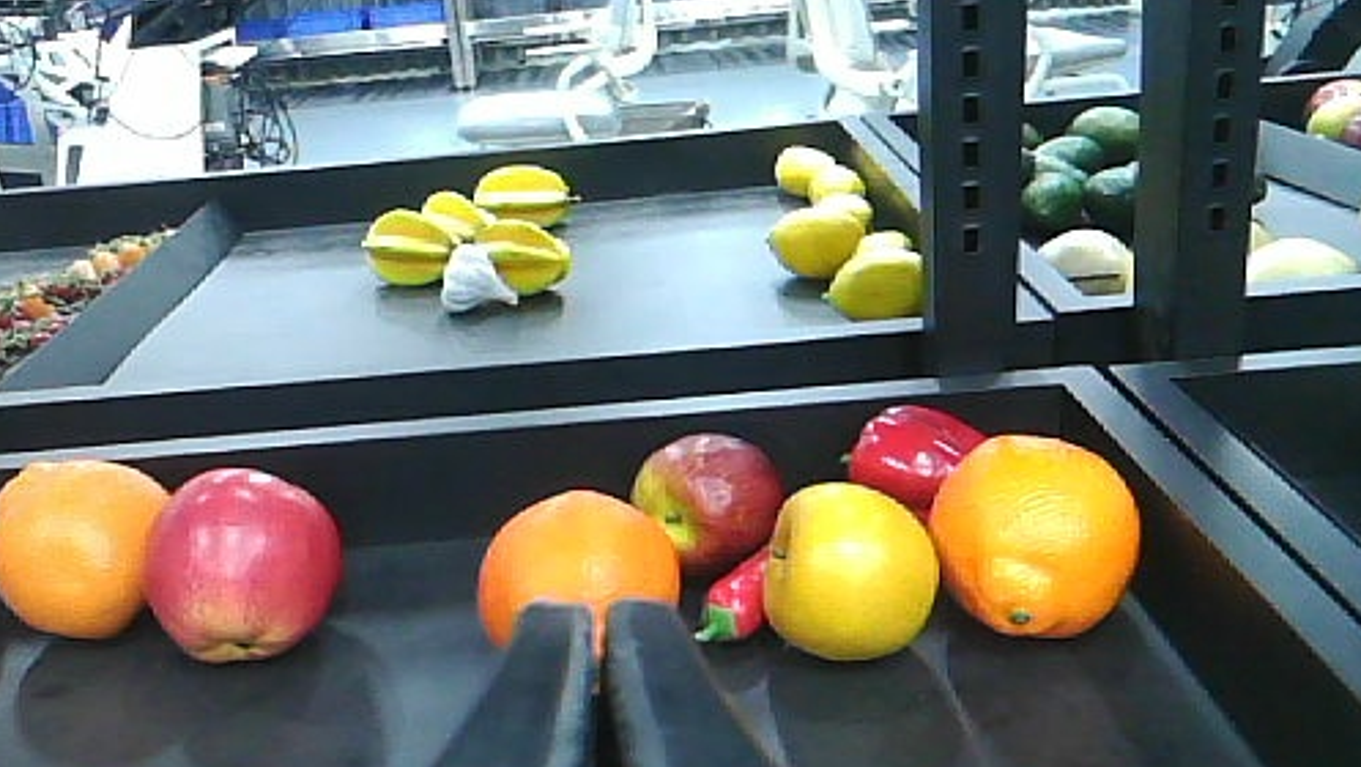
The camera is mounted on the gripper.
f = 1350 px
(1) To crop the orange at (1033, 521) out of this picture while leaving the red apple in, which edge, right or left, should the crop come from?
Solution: right
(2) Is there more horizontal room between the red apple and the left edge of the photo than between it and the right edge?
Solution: no
